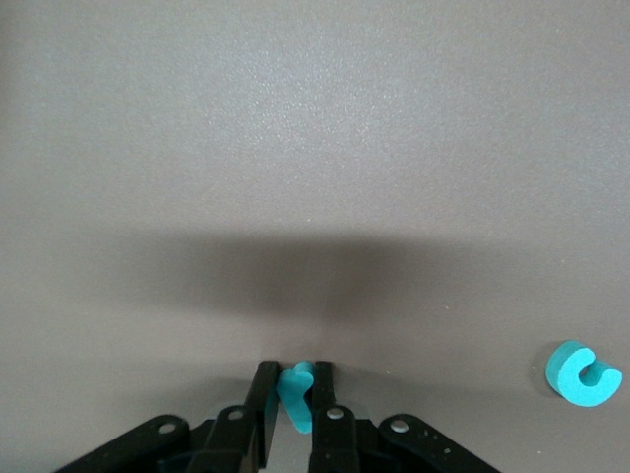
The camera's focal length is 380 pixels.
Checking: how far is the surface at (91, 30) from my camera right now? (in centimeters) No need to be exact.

14

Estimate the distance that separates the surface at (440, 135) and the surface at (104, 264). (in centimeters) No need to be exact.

14

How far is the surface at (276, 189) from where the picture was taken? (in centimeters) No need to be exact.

14

